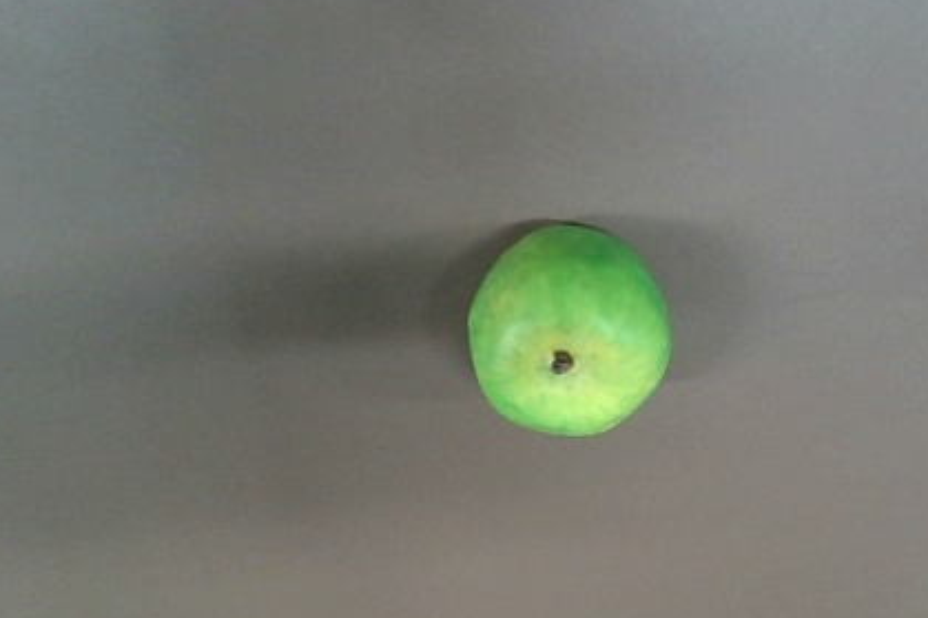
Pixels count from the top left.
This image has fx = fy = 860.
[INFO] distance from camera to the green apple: 12.1 inches
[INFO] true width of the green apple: 3.2 inches
